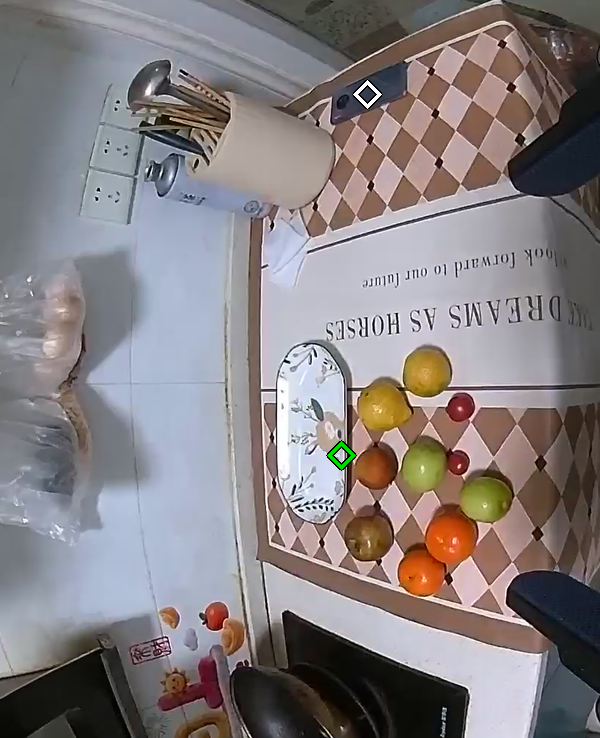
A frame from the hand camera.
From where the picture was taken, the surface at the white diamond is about 25.1 inches away.
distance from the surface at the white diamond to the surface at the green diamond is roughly 22.7 inches
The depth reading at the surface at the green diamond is 26.1 inches.
